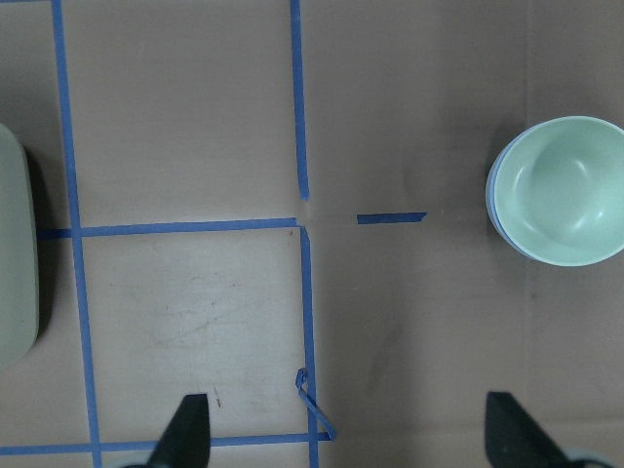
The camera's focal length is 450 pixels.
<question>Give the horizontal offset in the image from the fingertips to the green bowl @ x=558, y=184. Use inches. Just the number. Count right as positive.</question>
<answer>9.5</answer>
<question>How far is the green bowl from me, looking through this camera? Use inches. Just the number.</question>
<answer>18.5</answer>
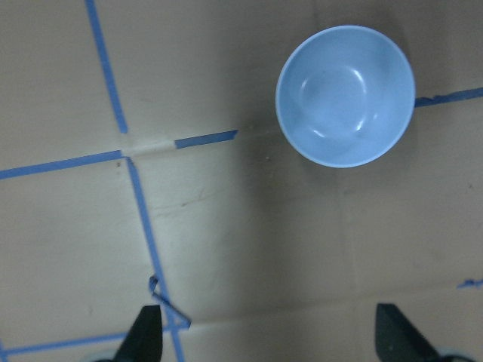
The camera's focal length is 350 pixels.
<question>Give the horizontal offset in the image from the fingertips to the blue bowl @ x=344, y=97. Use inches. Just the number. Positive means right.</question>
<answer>3.9</answer>
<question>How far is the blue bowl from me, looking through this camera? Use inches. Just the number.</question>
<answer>15.3</answer>
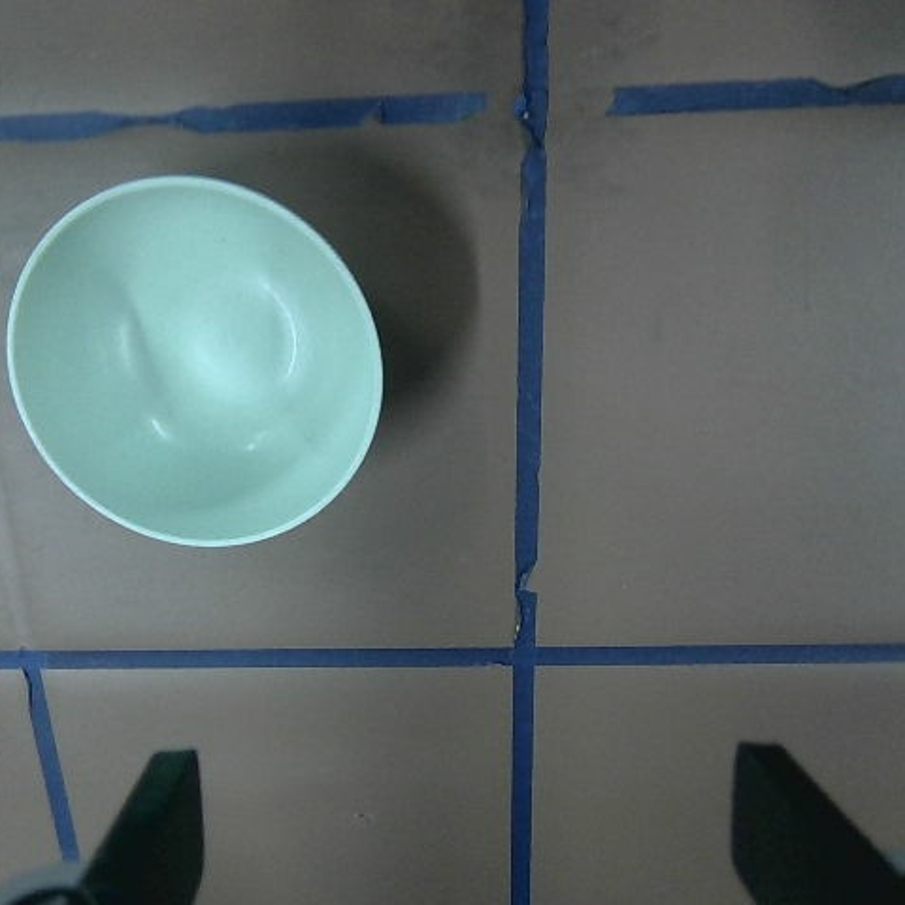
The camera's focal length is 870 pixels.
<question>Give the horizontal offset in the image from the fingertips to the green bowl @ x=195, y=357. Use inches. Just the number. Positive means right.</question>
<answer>-3.8</answer>
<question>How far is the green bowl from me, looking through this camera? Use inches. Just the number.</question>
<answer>14.2</answer>
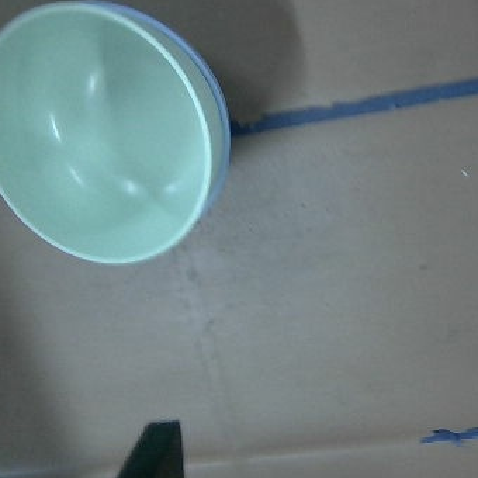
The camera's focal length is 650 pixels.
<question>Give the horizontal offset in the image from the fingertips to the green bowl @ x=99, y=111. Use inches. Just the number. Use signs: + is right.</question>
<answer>-5.9</answer>
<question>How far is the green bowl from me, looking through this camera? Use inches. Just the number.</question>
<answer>15.2</answer>
